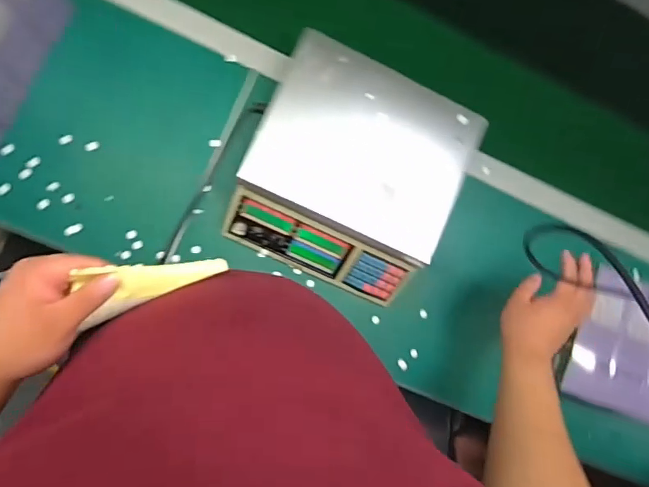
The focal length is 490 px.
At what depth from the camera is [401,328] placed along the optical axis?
0.736 m

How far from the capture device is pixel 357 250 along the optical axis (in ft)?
2.207

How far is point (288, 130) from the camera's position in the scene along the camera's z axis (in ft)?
2.069

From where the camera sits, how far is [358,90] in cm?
64.3

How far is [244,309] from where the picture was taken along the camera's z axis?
0.451 m

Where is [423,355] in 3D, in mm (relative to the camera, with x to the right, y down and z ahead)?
(153, 173, 748)

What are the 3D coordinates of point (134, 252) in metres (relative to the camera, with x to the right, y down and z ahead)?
(-0.265, 0.013, 0.680)

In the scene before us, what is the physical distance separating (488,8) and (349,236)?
627mm

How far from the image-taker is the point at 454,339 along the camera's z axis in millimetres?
779

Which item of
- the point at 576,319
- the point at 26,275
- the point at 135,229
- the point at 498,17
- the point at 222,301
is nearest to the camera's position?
the point at 26,275

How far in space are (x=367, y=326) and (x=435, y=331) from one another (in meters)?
0.111

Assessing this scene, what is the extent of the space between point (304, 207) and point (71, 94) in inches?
14.35

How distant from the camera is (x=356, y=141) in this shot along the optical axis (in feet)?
2.134

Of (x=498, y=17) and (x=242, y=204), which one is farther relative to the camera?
(x=498, y=17)

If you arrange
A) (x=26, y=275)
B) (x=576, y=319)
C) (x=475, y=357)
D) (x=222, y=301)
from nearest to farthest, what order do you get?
(x=26, y=275)
(x=222, y=301)
(x=576, y=319)
(x=475, y=357)

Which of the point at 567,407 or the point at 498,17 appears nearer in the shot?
the point at 567,407

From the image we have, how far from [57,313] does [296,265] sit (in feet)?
1.194

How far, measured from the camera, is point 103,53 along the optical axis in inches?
26.81

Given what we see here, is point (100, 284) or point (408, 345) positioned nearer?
point (100, 284)

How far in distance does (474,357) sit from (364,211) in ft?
1.016

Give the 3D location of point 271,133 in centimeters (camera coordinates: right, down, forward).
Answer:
(-6.8, -14.3, 62.8)

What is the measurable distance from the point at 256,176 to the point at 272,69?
19.7 cm

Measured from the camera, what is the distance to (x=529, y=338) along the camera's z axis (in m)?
0.605
